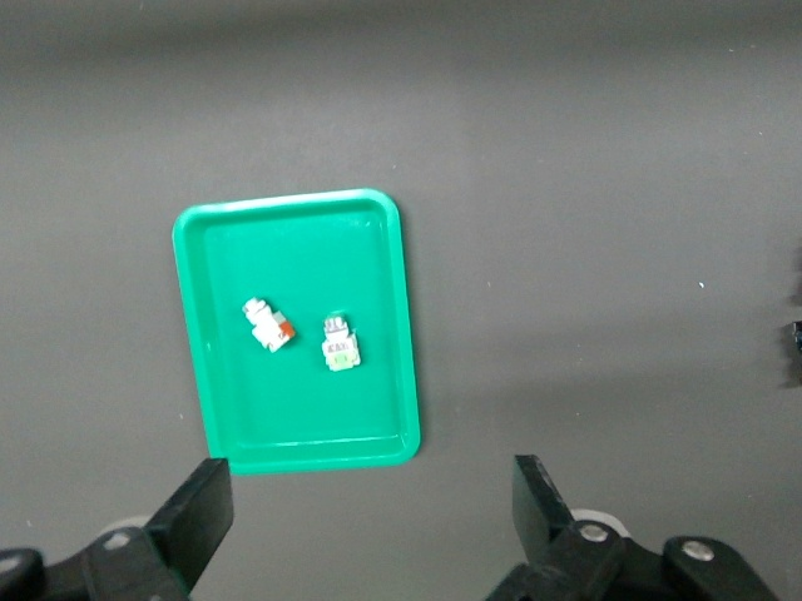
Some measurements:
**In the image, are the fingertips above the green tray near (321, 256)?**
No.

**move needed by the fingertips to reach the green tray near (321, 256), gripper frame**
Left by 9 centimetres / up by 8 centimetres / forward by 43 centimetres.

